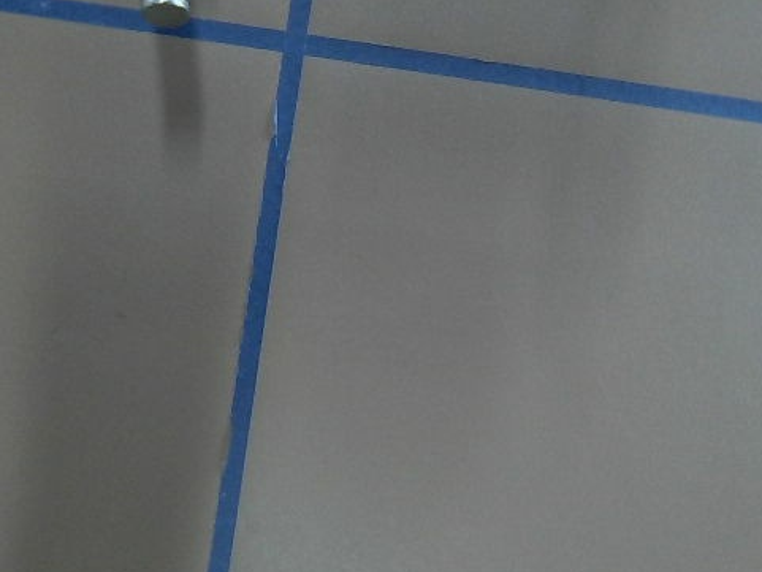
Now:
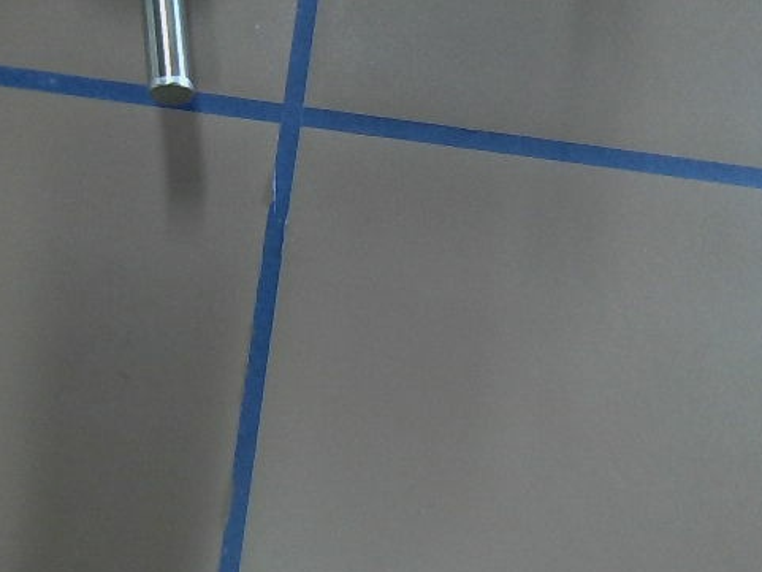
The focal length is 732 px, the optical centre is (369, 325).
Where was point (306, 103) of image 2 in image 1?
[310, 31]
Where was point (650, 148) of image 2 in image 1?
[674, 83]
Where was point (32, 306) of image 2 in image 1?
[25, 242]
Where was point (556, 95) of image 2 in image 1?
[576, 25]
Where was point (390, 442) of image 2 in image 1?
[393, 388]
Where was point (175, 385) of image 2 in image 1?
[172, 326]
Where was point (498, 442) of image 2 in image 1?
[505, 390]
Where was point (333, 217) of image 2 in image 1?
[337, 153]
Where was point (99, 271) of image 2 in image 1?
[93, 207]
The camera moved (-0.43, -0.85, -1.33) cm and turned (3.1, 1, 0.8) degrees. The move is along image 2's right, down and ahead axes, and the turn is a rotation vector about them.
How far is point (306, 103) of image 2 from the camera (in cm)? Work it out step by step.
Same point in image 1: (310, 31)
Lens distortion: small
With the camera's turn undone = (310, 31) rotated by (-3.1, -1, -0.8) degrees = (295, 77)
Shift in y = 77 - 103 = -26 px
Pixels from centre = 77 - 325 = -248 px
Depth = (focal length × move down - pixels from centre × move ahead) / shift = (732 × (-0.85) - (-248) × (-1.33)) / (-26) = (-622.2 - 329.84) / (-26) = -952.04 / (-26) = 36.6 cm
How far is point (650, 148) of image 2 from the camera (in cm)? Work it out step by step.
Same point in image 1: (674, 83)
Lens distortion: small
With the camera's turn undone = (674, 83) rotated by (-3.1, -1, -0.8) degrees = (651, 124)
Shift in y = 124 - 148 = -24 px
Pixels from centre = 124 - 325 = -201 px
Depth = (focal length × move down - pixels from centre × move ahead) / shift = (732 × (-0.85) - (-201) × (-1.33)) / (-24) = (-622.2 - 267.33) / (-24) = -889.53 / (-24) = 37.1 cm
